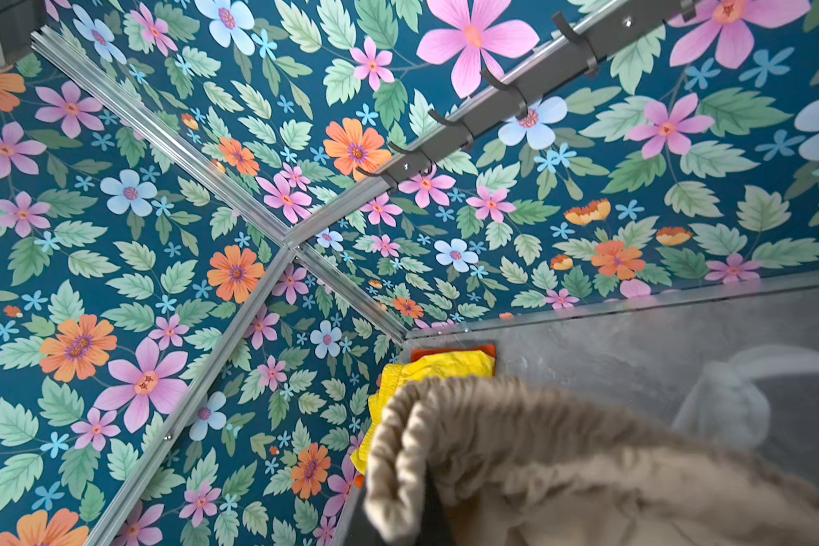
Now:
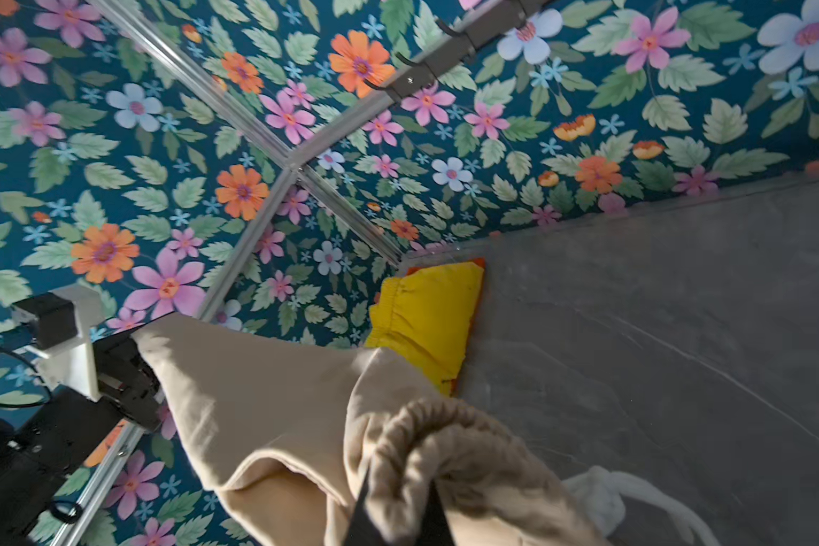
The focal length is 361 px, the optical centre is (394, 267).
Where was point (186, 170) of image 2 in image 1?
[177, 253]
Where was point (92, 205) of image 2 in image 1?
[71, 295]
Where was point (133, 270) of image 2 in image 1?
[108, 364]
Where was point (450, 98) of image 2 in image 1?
[450, 182]
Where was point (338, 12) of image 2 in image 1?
[331, 101]
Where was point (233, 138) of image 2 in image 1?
[229, 218]
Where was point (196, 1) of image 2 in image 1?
[193, 93]
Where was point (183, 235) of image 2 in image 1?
[167, 323]
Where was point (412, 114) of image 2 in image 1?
[411, 197]
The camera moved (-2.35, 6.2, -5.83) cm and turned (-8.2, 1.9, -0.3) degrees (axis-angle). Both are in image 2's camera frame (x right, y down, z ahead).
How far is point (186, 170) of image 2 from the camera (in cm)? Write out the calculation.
In image 1: (177, 253)
Lens distortion: small
Without the rotation = (177, 253) rotated by (8.2, -1.9, 0.3) degrees = (157, 199)
Disparity in x = 157 - 186 = -29 px
Pixels from centre = 157 - 394 = -237 px
Depth = (focal length * move right - pixels from centre * move ahead) / disparity = (361 * (-2.35) - (-237) * (-5.83)) / (-29) = (-848.35 - 1381.71) / (-29) = -2230.06 / (-29) = 76.9 cm
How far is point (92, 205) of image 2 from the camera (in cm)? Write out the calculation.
In image 1: (71, 295)
Lens distortion: small
Without the rotation = (71, 295) rotated by (8.2, -1.9, 0.3) degrees = (49, 242)
Disparity in x = 49 - 92 = -43 px
Pixels from centre = 49 - 394 = -345 px
Depth = (focal length * move right - pixels from centre * move ahead) / disparity = (361 * (-2.35) - (-345) * (-5.83)) / (-43) = (-848.35 - 2011.35) / (-43) = -2859.7 / (-43) = 66.5 cm
